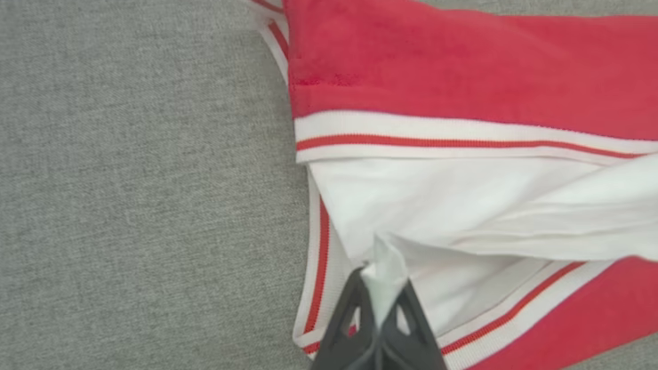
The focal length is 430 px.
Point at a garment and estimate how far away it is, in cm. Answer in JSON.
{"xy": [637, 119], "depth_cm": 20.1}
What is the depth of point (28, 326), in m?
0.156
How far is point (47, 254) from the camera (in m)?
0.160
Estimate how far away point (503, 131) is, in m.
0.181
